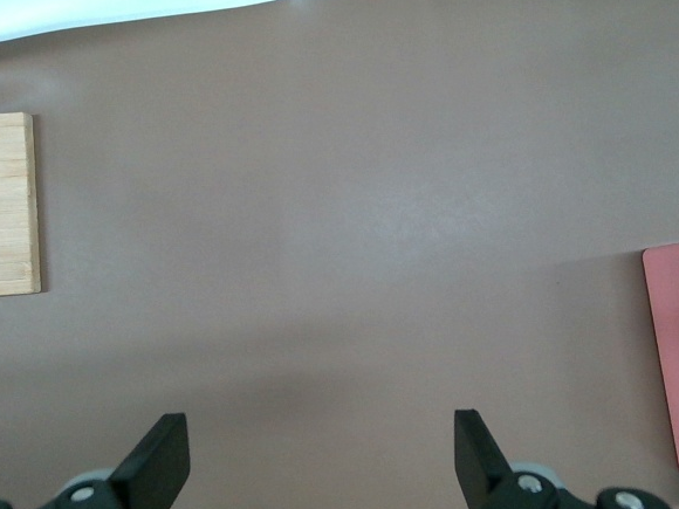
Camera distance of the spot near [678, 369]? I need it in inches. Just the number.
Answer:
21.2
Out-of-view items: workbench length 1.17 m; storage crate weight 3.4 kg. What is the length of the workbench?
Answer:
1.17 m
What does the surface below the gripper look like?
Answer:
plain, smooth, greyish-brown surface
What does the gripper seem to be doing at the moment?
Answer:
hovering, holding nothing
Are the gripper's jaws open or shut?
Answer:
open
